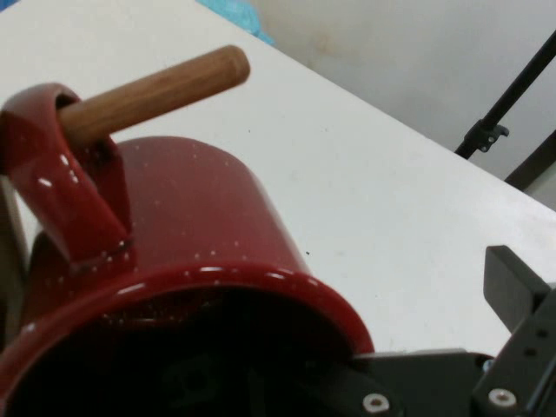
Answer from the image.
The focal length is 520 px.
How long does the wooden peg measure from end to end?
Around 4.5cm long.
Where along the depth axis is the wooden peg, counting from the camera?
Roughly 12.1cm.
